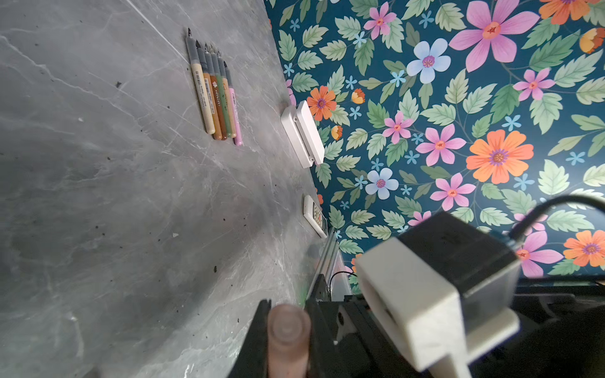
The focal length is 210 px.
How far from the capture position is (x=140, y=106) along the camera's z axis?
0.643 ft

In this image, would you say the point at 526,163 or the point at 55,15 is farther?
the point at 526,163

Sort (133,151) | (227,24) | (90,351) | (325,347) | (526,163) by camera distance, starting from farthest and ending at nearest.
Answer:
(526,163)
(227,24)
(133,151)
(90,351)
(325,347)

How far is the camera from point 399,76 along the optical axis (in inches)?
20.95

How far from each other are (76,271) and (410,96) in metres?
0.656

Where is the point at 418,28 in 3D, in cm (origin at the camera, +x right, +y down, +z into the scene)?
(30.1, -35.5, 49.2)

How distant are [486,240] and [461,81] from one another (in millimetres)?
592

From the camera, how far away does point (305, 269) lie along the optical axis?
447 mm

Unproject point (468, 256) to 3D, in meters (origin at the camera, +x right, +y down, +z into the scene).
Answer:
(0.059, 0.020, 0.070)

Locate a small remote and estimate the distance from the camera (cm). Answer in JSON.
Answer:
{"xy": [316, 216], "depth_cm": 52.4}

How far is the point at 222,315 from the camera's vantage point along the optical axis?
23.4 cm

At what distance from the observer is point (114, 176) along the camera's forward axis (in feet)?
0.545

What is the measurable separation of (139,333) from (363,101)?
2.025 feet

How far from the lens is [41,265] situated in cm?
12.4

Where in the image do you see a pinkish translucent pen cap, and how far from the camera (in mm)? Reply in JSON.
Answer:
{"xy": [288, 330], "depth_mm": 73}

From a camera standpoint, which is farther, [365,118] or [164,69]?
[365,118]

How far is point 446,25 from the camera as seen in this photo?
0.473m

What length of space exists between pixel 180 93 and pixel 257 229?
0.194 meters

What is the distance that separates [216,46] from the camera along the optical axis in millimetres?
321
